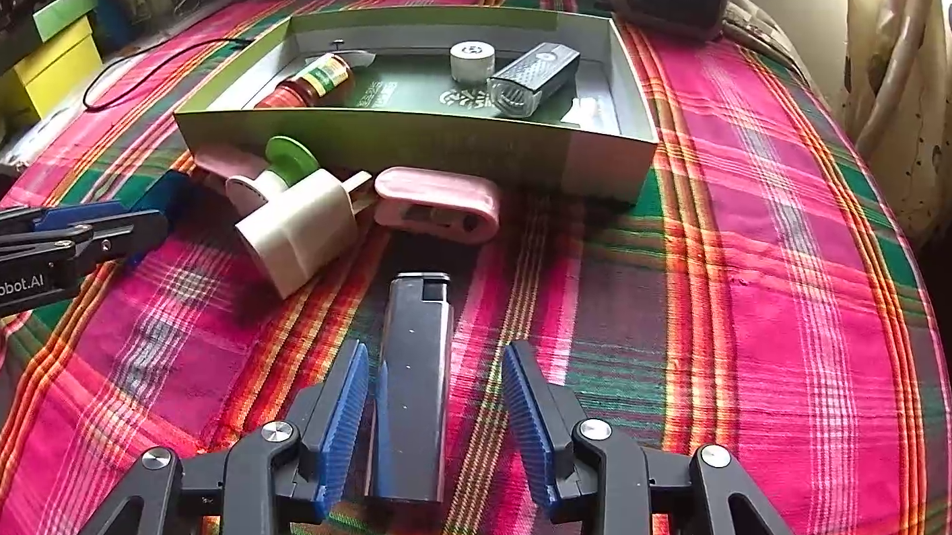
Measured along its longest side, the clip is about 0.045 meters.
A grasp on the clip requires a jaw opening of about 0.025 meters.
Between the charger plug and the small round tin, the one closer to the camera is the charger plug.
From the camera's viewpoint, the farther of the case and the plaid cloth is the case.
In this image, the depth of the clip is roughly 0.148 meters.
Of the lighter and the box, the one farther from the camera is the box.
